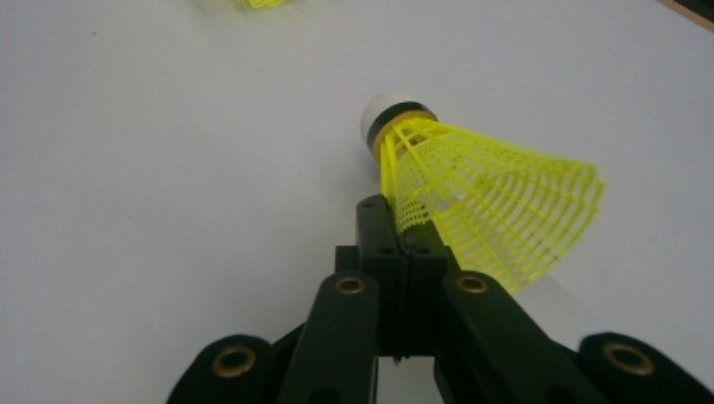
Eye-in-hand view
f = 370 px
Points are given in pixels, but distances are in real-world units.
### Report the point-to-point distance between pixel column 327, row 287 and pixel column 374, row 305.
0.011m

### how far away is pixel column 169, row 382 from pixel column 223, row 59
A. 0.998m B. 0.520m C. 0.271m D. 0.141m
D

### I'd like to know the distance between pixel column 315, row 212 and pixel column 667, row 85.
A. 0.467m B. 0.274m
B

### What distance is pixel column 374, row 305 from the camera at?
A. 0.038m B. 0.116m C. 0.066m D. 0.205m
C

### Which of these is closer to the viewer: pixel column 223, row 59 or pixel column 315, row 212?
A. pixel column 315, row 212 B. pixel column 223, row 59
A

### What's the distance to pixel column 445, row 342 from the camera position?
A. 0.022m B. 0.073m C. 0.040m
B

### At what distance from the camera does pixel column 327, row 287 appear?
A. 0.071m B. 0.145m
A

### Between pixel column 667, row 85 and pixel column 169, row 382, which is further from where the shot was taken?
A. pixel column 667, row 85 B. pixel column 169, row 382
A

